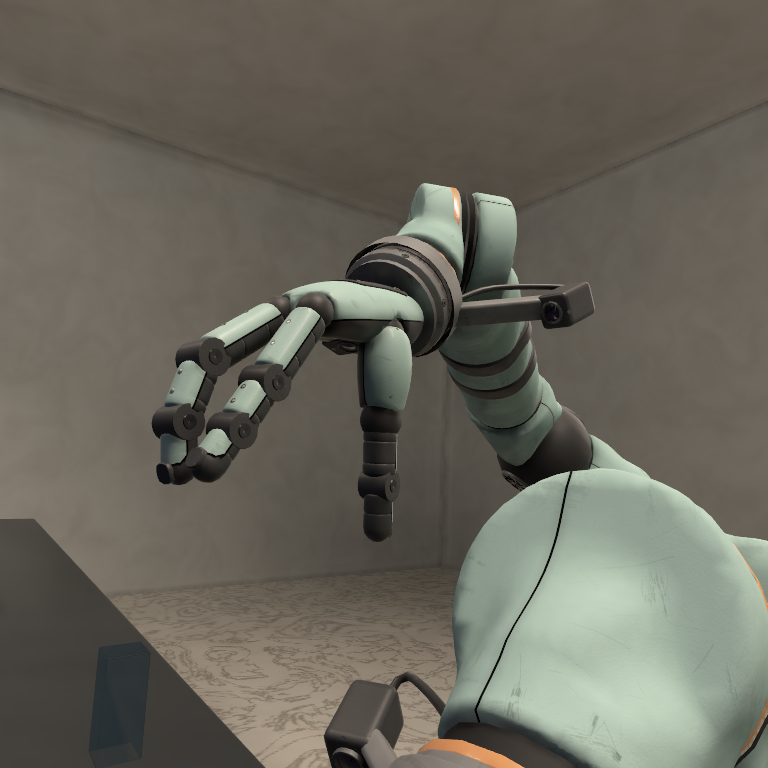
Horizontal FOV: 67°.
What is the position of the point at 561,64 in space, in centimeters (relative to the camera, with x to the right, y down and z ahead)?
(131.5, -236.8, 433.1)

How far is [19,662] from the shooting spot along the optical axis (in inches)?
38.86

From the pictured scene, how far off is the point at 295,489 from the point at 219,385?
1.341 metres

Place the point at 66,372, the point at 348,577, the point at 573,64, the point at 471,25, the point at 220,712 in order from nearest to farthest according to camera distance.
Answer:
the point at 220,712
the point at 471,25
the point at 573,64
the point at 66,372
the point at 348,577

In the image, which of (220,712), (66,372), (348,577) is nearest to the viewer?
(220,712)

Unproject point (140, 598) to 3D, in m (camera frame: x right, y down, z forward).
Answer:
(-2.077, 1.829, 4.985)

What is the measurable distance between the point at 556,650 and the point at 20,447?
216.77 inches

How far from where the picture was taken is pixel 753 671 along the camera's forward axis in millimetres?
121

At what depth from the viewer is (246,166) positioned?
19.780 ft

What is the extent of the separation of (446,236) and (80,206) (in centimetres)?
574.0

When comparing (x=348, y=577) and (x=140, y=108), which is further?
(x=348, y=577)

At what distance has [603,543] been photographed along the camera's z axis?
0.151 metres

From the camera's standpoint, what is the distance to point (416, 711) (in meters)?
2.918

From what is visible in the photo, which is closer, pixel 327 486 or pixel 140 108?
pixel 140 108

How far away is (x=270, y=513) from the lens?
592.5 centimetres

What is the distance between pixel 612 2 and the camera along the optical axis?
374.2cm

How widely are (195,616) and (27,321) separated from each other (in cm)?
277.4

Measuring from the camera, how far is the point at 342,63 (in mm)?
4415

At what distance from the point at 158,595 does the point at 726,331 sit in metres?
5.269

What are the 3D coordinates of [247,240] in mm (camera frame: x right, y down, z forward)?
(-1412, -1484, 6044)

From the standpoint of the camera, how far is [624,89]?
15.040 feet

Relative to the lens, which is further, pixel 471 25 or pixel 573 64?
pixel 573 64

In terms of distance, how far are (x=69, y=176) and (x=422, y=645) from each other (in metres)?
4.837
